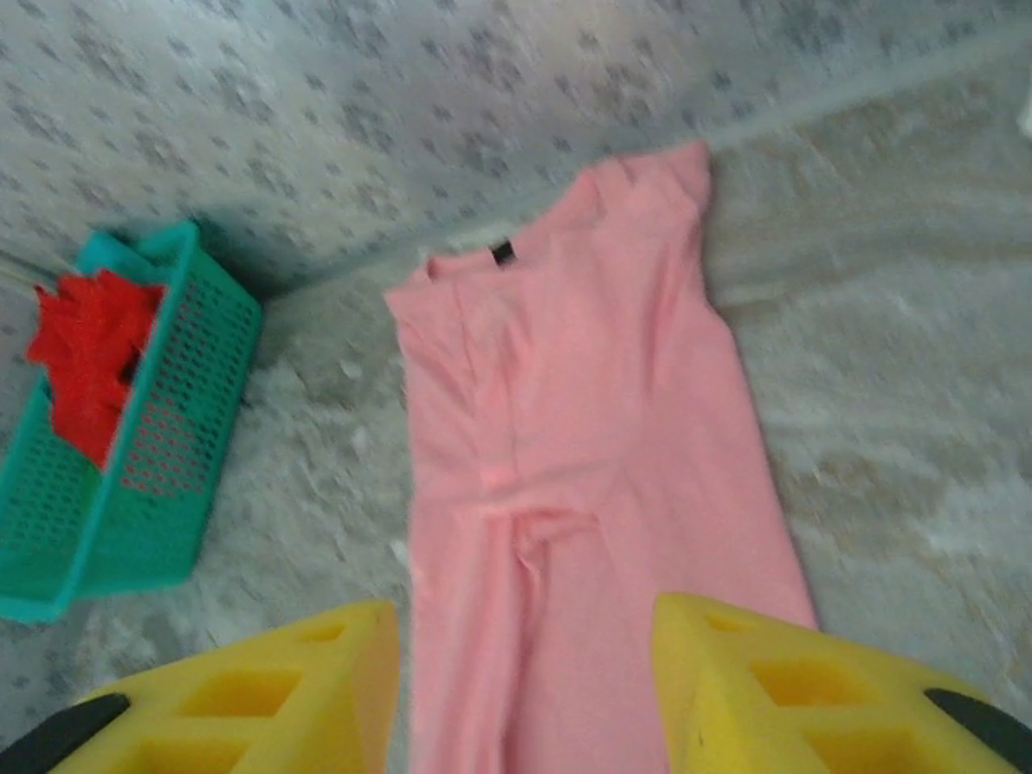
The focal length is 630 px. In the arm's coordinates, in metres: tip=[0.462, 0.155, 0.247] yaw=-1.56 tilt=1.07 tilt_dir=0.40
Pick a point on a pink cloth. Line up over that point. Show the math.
Pink cloth: pixel (589, 466)
Spot straight below the gripper: (838, 687)
Error right in the image ≈ -0.104 m
Error up in the image ≈ 0.120 m
Image right, in the arm's axes = (cos(yaw), sin(yaw)) = (cos(-1.56), sin(-1.56)) = (0.011, -1.000)
Image up, in the arm's axes = (-sin(yaw), cos(yaw)) = (1.000, 0.011)
Move = error right * image right + error up * image up = -0.104 * (0.011, -1.000) + 0.120 * (1.000, 0.011) = (0.119, 0.105) m
Goal = tip + move = (0.462, 0.155) + (0.119, 0.105) = (0.581, 0.260) m
Distance to move = sqrt(0.119^2 + 0.105^2) = 0.159 m
Lined up to begin with (within 0.02 m)? 0.159 >= 0.02, so no
